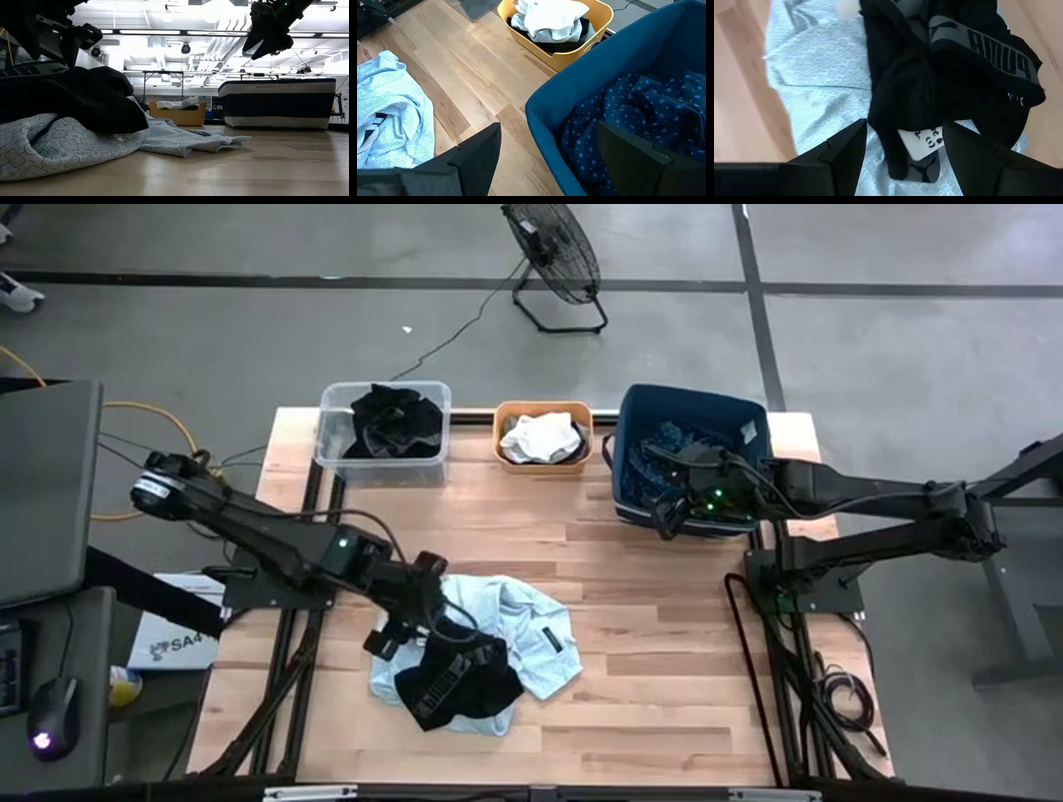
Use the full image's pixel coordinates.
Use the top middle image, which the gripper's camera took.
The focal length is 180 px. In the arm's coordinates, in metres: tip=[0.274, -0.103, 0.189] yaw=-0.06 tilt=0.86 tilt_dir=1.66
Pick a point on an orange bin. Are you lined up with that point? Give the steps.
Orange bin: at (605, 17)
Where the gripper would land if it went straight down: (561, 158)
Gap right in the picture ≈ 0.099 m
Gap up in the picture ≈ 0.256 m
Picture right, in the arm's axes = (cos(yaw), sin(yaw)) = (cos(-0.06), sin(-0.06)) = (0.998, -0.060)
Picture up, in the arm's axes = (-sin(yaw), cos(yaw)) = (0.060, 0.998)
Move = gap right × picture right + gap up × picture up = 0.099 × (0.998, -0.060) + 0.256 × (0.060, 0.998) = (0.114, 0.250) m
Target = tip + move = (0.274, -0.103) + (0.114, 0.250) = (0.388, 0.147) m
Length of the move = √(0.114² + 0.250²) = 0.275 m
Lined up (within 0.02 m)? 0.275 ≥ 0.02, so no
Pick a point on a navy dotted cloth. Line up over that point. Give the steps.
Navy dotted cloth: at (640, 115)
Where the gripper would land if it went straight down: (561, 158)
Gap right in the picture ≈ 0.100 m
Gap up in the picture ≈ 0.049 m
Picture right, in the arm's axes = (cos(yaw), sin(yaw)) = (cos(-0.06), sin(-0.06)) = (0.998, -0.060)
Picture up, in the arm's axes = (-sin(yaw), cos(yaw)) = (0.060, 0.998)
Move = gap right × picture right + gap up × picture up = 0.100 × (0.998, -0.060) + 0.049 × (0.060, 0.998) = (0.103, 0.043) m
Target = tip + move = (0.274, -0.103) + (0.103, 0.043) = (0.377, -0.060) m
Length of the move = √(0.103² + 0.043²) = 0.112 m
Lined up before the move (within 0.02 m)? 0.112 ≥ 0.02, so no
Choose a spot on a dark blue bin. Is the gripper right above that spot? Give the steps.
Dark blue bin: at (548, 109)
Where the gripper would land if it went straight down: (561, 158)
Gap right in the picture ≈ -0.013 m
Gap up in the picture ≈ 0.061 m
Picture right, in the arm's axes = (cos(yaw), sin(yaw)) = (cos(-0.06), sin(-0.06)) = (0.998, -0.060)
Picture up, in the arm's axes = (-sin(yaw), cos(yaw)) = (0.060, 0.998)
Move = gap right × picture right + gap up × picture up = -0.013 × (0.998, -0.060) + 0.061 × (0.060, 0.998) = (-0.009, 0.062) m
Target = tip + move = (0.274, -0.103) + (-0.009, 0.062) = (0.265, -0.041) m
Length of the move = √((-0.009)² + 0.062²) = 0.063 m
Lined up (within 0.02 m)? 0.063 ≥ 0.02, so no
